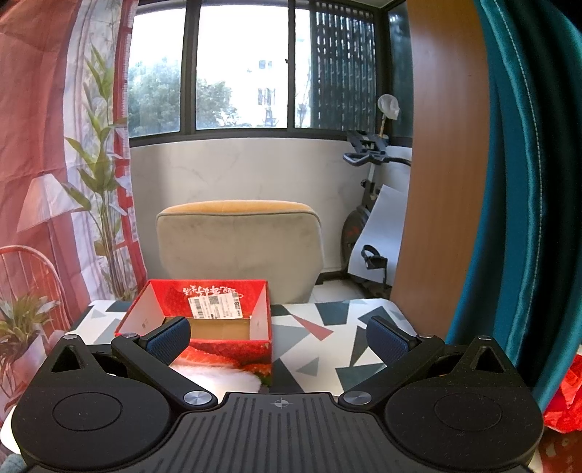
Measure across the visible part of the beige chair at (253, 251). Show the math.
Physical size ≈ 45.2 cm
Opposite edges: (159, 250), (322, 252)
Size in pixels = √((322 − 159)² + (252 − 250)²) = 163 px
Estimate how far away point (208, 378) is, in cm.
39.5
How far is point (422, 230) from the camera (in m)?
0.667
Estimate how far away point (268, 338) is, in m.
0.473
